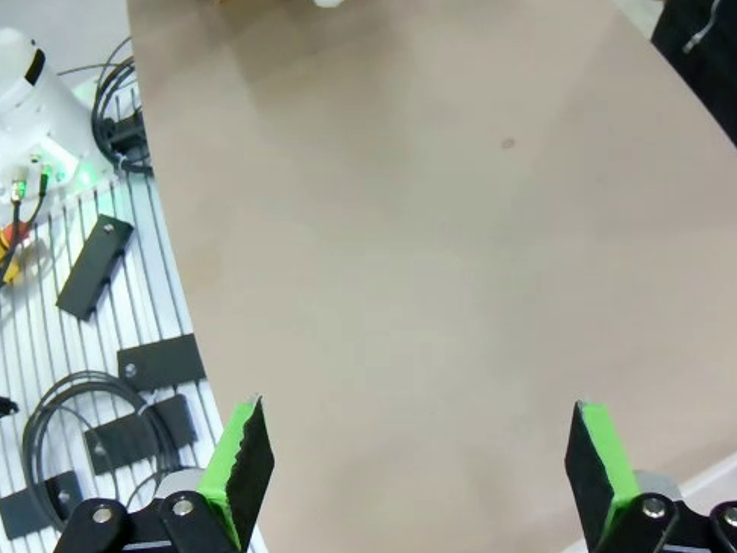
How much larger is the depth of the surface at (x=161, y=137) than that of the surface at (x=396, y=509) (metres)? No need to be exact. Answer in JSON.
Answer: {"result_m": 0.17}
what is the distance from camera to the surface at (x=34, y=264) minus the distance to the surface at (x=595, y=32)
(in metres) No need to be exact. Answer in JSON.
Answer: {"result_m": 0.15}
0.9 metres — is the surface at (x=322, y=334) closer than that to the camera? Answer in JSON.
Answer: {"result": true}
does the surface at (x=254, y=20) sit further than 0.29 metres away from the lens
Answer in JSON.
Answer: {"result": true}
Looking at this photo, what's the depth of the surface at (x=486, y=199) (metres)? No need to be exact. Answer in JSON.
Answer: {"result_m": 0.51}
